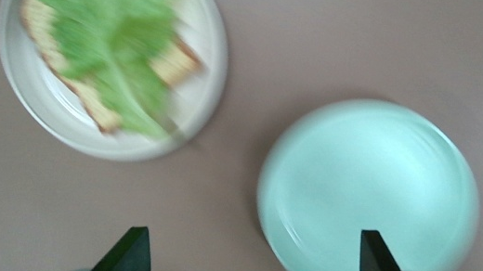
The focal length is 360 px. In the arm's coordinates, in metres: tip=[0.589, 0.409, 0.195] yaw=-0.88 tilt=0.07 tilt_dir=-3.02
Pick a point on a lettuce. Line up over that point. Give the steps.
Lettuce: at (102, 13)
Where the gripper would land: (276, 133)
Error right in the picture ≈ -0.139 m
Error up in the picture ≈ 0.114 m
Picture right, in the arm's axes = (cos(yaw), sin(yaw)) = (cos(-0.88), sin(-0.88)) = (0.637, -0.771)
Picture up, in the arm's axes = (-sin(yaw), cos(yaw)) = (0.771, 0.637)
Move = error right * picture right + error up * picture up = -0.139 * (0.637, -0.771) + 0.114 * (0.771, 0.637) = (-0.001, 0.180) m
New position = tip + move = (0.589, 0.409) + (-0.001, 0.180) = (0.588, 0.589) m
Length of the move = sqrt((-0.001)^2 + 0.180^2) = 0.180 m
Lined up already (within 0.02 m)? 0.180 >= 0.02, so no
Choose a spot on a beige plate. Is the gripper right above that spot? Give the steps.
Beige plate: at (213, 60)
Where the gripper would land: (276, 133)
Error right in the picture ≈ -0.054 m
Error up in the picture ≈ 0.072 m
Picture right, in the arm's axes = (cos(yaw), sin(yaw)) = (cos(-0.88), sin(-0.88)) = (0.637, -0.771)
Picture up, in the arm's axes = (-sin(yaw), cos(yaw)) = (0.771, 0.637)
Move = error right * picture right + error up * picture up = -0.054 * (0.637, -0.771) + 0.072 * (0.771, 0.637) = (0.021, 0.087) m
New position = tip + move = (0.589, 0.409) + (0.021, 0.087) = (0.610, 0.496) m
Length of the move = sqrt(0.021^2 + 0.087^2) = 0.089 m
Lined up (within 0.02 m)? 0.089 >= 0.02, so no
